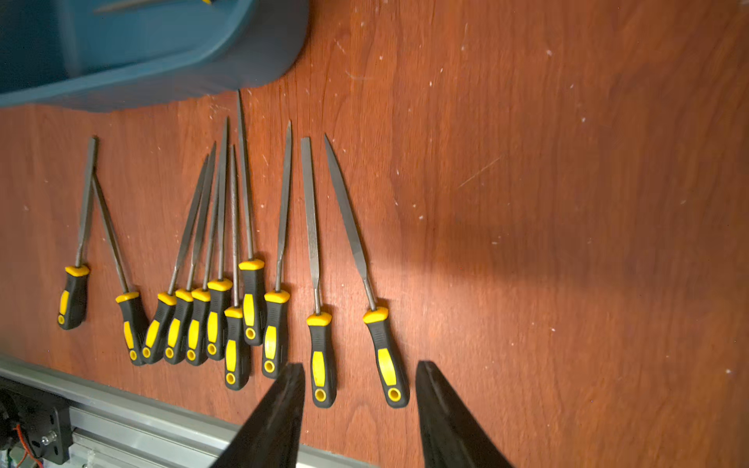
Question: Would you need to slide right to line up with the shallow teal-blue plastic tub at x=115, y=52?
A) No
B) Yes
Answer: A

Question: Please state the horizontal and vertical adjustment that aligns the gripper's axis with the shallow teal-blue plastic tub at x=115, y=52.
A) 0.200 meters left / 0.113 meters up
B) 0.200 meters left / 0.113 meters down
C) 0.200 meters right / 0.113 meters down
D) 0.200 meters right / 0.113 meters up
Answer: A

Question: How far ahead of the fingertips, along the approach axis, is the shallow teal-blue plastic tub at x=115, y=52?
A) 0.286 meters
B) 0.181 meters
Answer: B

